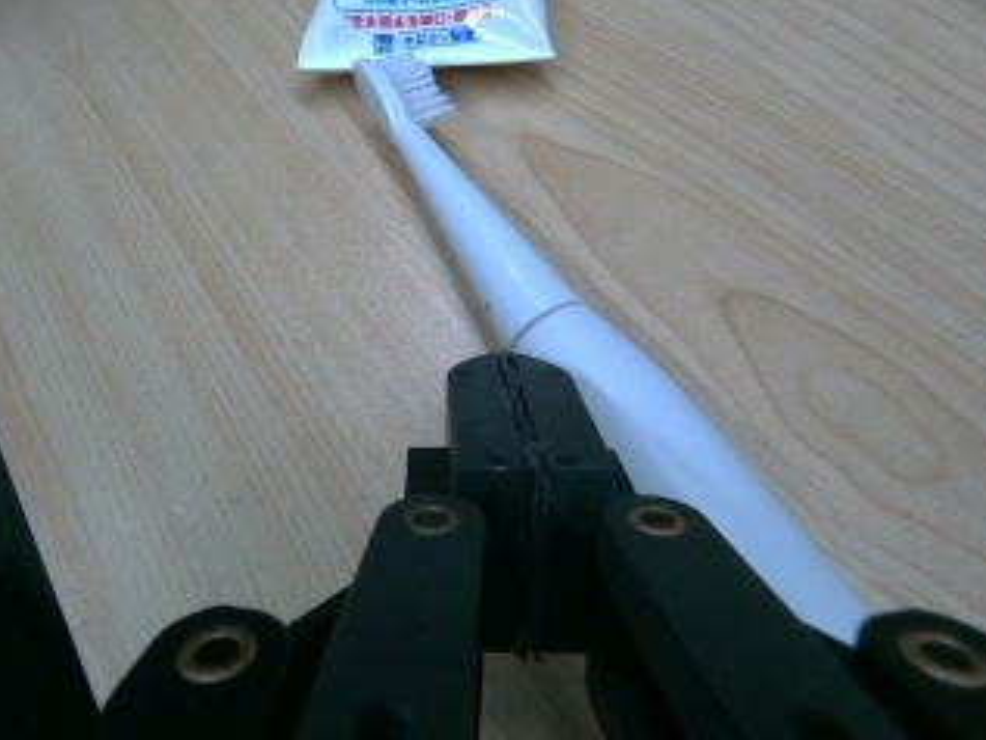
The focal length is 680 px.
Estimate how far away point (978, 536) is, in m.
0.10
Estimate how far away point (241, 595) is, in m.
0.12
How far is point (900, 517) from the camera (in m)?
0.10
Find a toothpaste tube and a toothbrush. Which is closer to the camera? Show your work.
Toothpaste tube: pixel (455, 29), depth: about 15.5 cm
Toothbrush: pixel (682, 464), depth: about 8.5 cm
Comparison: 8.5 < 15.5
Answer: toothbrush
